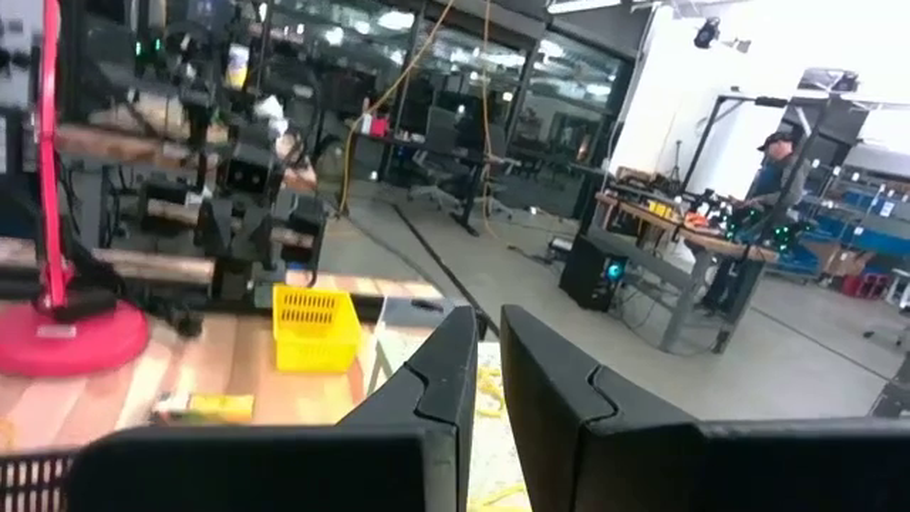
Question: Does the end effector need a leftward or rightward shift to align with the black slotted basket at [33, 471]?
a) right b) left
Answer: b)

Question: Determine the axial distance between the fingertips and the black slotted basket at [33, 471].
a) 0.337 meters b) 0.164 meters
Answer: b)

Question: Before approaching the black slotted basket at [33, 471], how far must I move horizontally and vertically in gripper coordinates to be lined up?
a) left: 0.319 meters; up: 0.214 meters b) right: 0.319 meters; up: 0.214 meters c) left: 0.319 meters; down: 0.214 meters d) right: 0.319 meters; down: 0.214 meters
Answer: c)

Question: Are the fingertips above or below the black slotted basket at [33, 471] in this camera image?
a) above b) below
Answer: a)

